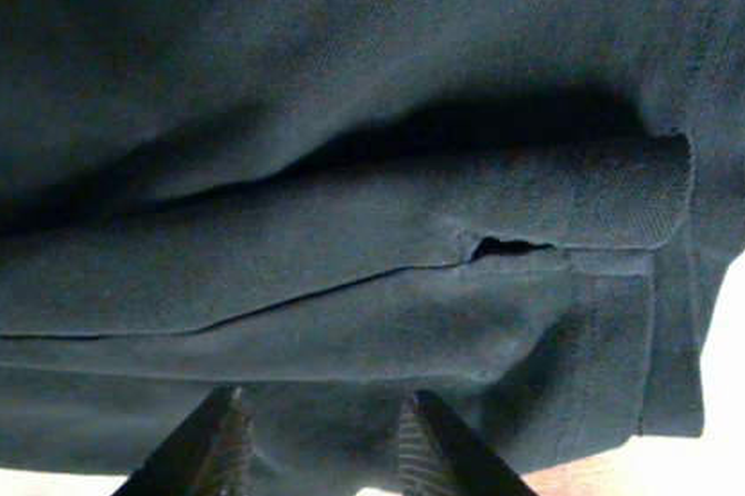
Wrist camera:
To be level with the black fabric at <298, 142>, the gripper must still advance 8.0 cm.
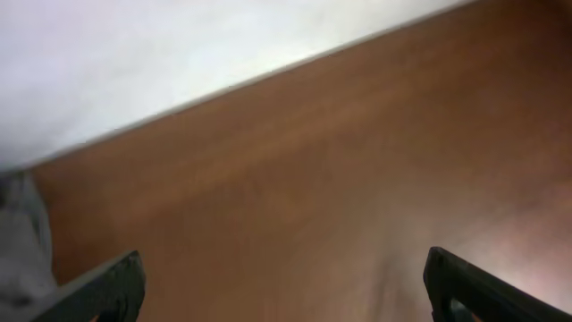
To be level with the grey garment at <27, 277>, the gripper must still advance 16.0 cm.
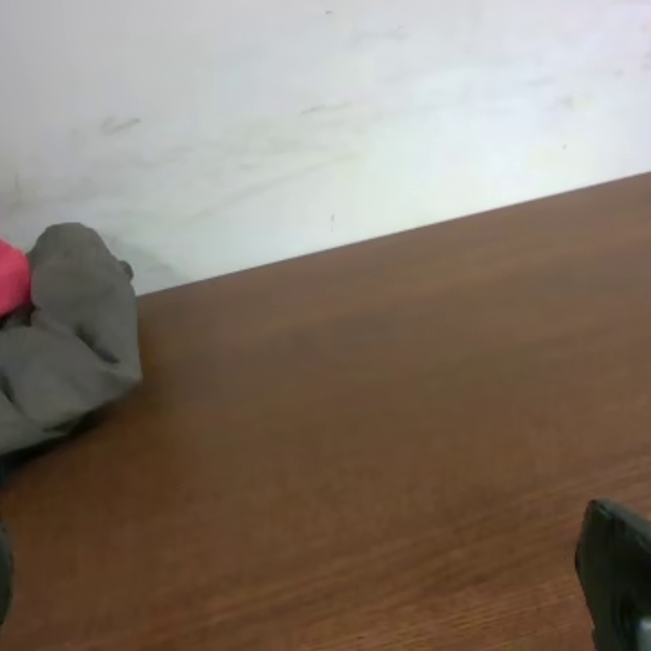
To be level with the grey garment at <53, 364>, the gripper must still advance 26.2 cm.
